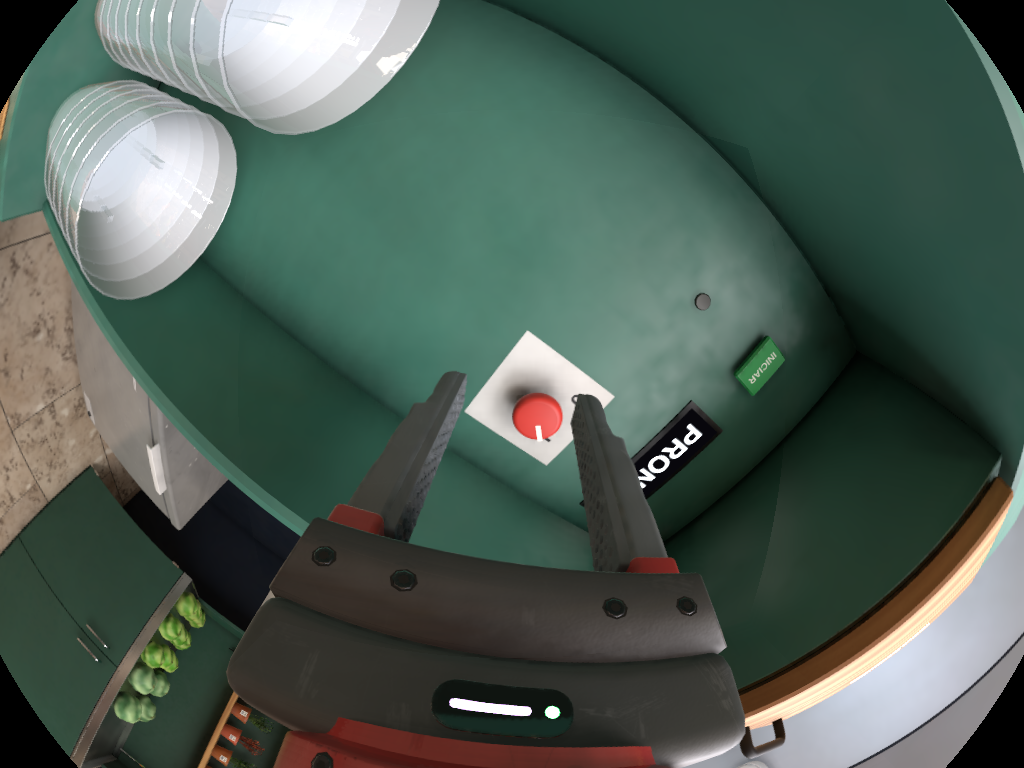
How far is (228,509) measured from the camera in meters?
1.601

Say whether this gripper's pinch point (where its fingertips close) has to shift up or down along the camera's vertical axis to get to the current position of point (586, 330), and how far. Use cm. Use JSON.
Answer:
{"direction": "up", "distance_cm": 4.2}

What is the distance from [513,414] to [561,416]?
0.104 ft

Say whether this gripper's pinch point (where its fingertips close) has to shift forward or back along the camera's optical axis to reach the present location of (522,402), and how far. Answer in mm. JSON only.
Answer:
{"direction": "forward", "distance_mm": 57}

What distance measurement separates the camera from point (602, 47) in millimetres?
135

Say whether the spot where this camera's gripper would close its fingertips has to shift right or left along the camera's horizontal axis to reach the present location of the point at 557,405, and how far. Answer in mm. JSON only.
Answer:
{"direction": "right", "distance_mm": 26}

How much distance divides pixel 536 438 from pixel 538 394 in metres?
0.032

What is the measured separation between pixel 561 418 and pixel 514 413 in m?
0.031

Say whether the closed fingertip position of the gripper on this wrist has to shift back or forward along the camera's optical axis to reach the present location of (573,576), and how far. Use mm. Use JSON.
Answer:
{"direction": "back", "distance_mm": 111}

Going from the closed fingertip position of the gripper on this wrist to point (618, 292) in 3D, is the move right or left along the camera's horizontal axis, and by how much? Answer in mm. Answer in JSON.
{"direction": "right", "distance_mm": 64}

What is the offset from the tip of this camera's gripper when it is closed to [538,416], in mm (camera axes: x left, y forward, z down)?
(-13, 59, 14)

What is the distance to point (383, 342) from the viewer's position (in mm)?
241

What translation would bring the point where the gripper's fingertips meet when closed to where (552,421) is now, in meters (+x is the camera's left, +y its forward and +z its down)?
(-0.023, 0.060, 0.018)

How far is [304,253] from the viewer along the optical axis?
0.217 m

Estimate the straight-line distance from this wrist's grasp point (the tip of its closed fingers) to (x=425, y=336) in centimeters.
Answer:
10.2

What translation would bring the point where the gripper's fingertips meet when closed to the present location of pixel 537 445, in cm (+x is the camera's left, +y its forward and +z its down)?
(-1.6, 9.6, 4.0)

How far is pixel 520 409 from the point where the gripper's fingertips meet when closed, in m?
0.059

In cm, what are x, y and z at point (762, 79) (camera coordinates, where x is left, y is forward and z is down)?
(-10.6, 7.9, -12.9)

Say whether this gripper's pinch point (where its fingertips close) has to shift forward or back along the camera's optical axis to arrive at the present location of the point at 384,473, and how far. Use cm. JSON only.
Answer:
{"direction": "back", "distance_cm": 7.9}

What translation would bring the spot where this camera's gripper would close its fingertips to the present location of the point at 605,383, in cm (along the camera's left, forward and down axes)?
(-6.1, 7.0, -0.8)
